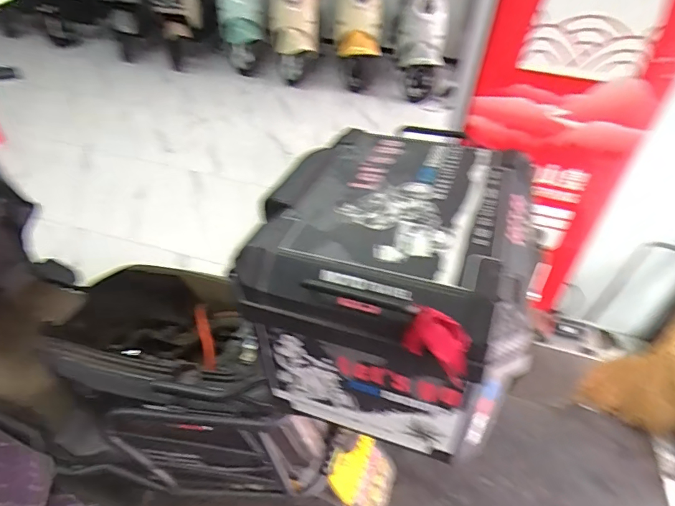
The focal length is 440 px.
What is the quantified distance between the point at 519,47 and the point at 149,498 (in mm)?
1809

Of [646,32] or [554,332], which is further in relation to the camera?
[554,332]

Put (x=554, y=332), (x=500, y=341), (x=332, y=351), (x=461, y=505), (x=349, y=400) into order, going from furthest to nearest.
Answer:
(x=554, y=332)
(x=461, y=505)
(x=349, y=400)
(x=332, y=351)
(x=500, y=341)

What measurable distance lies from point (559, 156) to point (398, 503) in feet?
4.262

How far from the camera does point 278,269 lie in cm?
52.7

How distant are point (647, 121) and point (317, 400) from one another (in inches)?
56.82

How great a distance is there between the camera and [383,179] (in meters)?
0.659

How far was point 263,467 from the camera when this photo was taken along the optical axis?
95.6 cm

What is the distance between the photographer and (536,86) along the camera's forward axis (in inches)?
57.52

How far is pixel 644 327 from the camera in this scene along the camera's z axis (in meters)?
1.953

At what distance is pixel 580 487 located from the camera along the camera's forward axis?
61.77 inches

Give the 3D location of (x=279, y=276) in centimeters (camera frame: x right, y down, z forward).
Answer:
(-6.8, 2.8, 52.5)

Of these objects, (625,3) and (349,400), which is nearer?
(349,400)

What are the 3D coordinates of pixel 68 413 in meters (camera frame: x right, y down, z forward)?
(-0.697, 0.416, 1.153)

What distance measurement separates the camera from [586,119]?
146.7 cm

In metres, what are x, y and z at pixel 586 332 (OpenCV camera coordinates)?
(0.892, 0.284, 1.592)

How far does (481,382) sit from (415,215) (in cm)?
22.0

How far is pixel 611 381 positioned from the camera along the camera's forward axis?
171.2 centimetres

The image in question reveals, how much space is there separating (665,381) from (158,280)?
1776mm

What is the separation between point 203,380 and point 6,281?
0.924 meters

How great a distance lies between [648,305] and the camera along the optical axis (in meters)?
1.897

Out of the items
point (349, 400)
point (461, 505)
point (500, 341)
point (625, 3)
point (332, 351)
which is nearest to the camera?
point (500, 341)

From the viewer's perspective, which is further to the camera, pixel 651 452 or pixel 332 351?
pixel 651 452
